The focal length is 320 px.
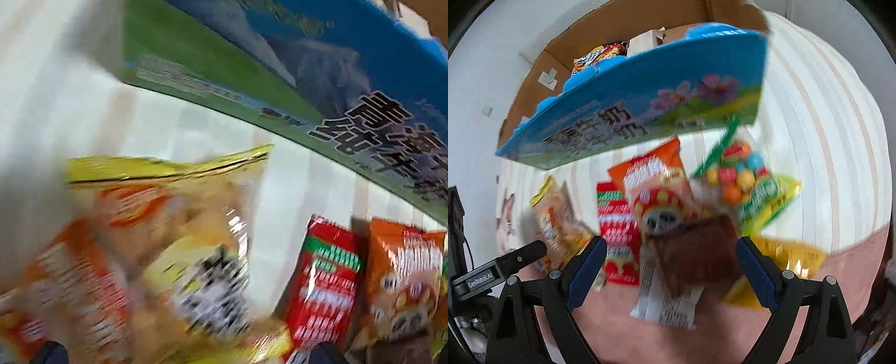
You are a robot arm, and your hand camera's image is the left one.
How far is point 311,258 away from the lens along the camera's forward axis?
17.9 cm

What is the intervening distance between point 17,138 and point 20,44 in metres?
0.059

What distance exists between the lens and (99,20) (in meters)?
0.164

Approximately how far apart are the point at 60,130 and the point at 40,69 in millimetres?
40

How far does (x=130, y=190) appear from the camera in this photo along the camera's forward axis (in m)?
0.141

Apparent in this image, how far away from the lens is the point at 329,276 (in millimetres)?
179

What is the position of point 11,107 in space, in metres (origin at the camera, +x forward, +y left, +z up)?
(0.139, 0.109, 0.046)

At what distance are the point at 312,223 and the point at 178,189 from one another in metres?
0.085

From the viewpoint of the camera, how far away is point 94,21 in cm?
16.3

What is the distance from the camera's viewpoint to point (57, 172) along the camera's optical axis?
5.67 inches

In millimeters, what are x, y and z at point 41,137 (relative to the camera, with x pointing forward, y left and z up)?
(144, 91, 27)

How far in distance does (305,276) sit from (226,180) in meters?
0.072

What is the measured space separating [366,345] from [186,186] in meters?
0.151

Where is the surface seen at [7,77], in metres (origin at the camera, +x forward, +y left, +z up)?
(0.140, 0.114, 0.065)

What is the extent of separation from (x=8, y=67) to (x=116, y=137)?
79 mm

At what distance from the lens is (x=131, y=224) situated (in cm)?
13.8

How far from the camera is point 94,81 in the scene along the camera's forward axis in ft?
0.520

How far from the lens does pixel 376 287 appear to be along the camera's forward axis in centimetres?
17.6
